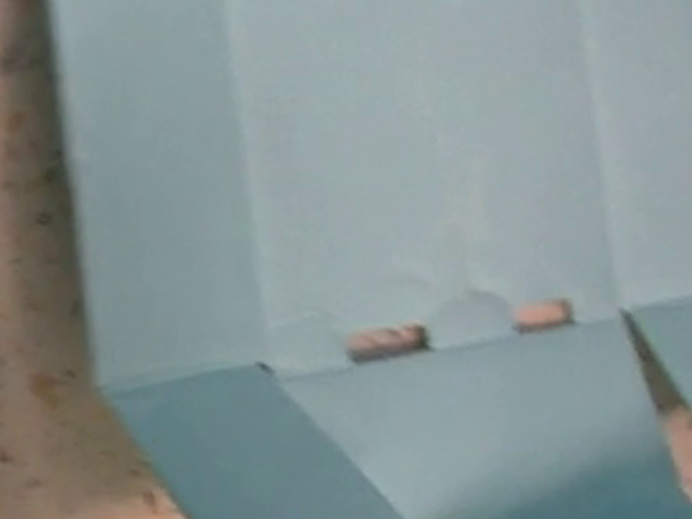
The paper box at (489,103) is at a depth of 21 cm.
Looking through the camera, the point at (59,288) is about 14 cm away.
The point at (207,8) sits 16 cm from the camera.
A string stretched from the point at (515,11) to the paper box at (489,103) would measure 2 cm.
Straight-line distance, the point at (59,288) to the point at (319,171): 5 cm.
Between the point at (103,44) and the point at (332,181), the one closer to the camera is the point at (103,44).
